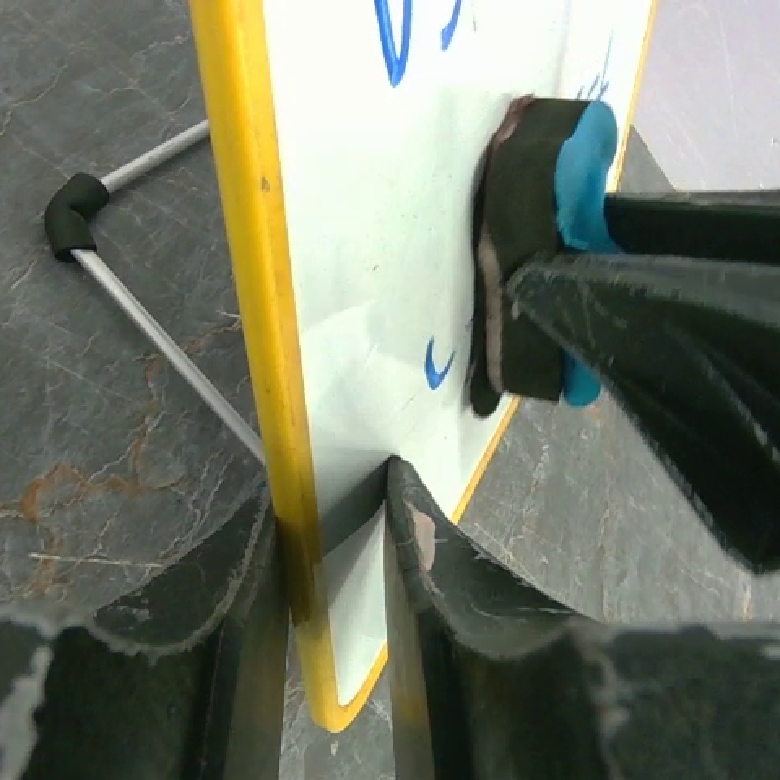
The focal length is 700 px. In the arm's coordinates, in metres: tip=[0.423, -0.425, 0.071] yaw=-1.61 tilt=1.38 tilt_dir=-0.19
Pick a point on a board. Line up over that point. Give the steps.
Board: pixel (361, 90)
Going straight down, the gripper lands at: (336, 479)
Error right in the image ≈ -0.043 m, after correcting for the viewing angle (in raw pixels, the point is right of the landing spot)
Error up in the image ≈ 0.025 m
Image right, in the arm's axes = (cos(yaw), sin(yaw)) = (cos(-1.61), sin(-1.61)) = (-0.039, -0.999)
Image up, in the arm's axes = (-sin(yaw), cos(yaw)) = (0.999, -0.039)
Move = error right × image right + error up × image up = -0.043 × (-0.039, -0.999) + 0.025 × (0.999, -0.039) = (0.027, 0.042) m
Target = tip + move = (0.423, -0.425) + (0.027, 0.042) = (0.450, -0.383) m
Length of the move = √(0.027² + 0.042²) = 0.050 m
Lined up already (within 0.02 m)? 0.050 ≥ 0.02, so no
